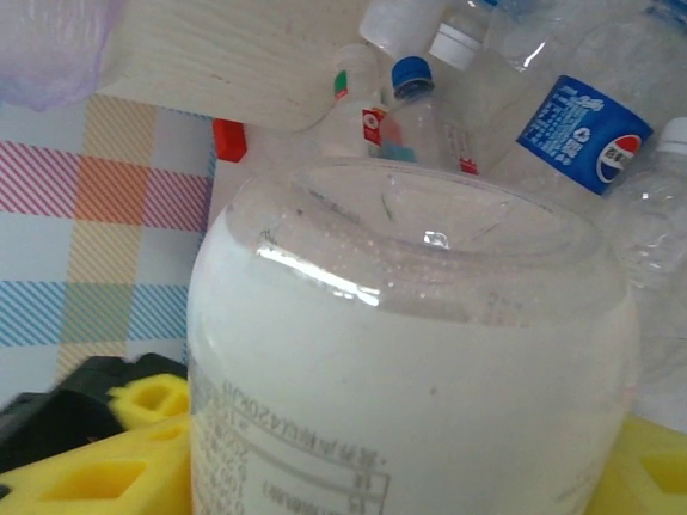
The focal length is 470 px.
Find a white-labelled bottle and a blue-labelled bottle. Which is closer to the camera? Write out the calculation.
White-labelled bottle: pixel (406, 361), depth: about 4.9 cm
Blue-labelled bottle: pixel (586, 133), depth: about 23.2 cm
Depths: 4.9 < 23.2
Closer: white-labelled bottle
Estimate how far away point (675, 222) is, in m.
0.25
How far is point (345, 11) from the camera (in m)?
0.42
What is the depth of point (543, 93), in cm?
31.0
